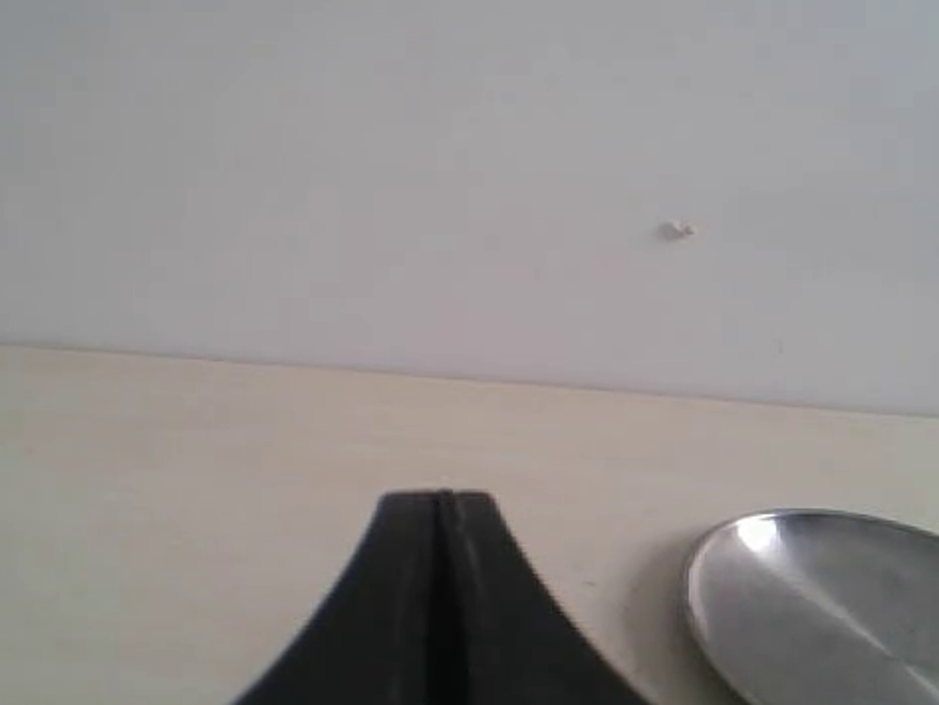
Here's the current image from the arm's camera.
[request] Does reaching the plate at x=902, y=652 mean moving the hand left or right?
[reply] right
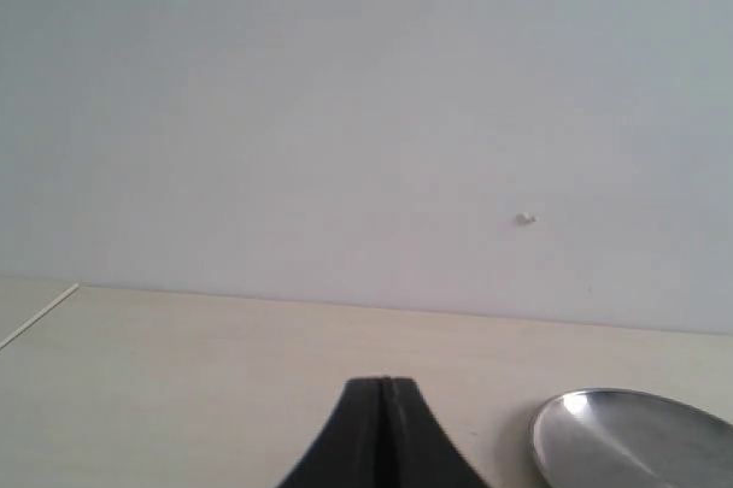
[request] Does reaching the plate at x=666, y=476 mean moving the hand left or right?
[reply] right
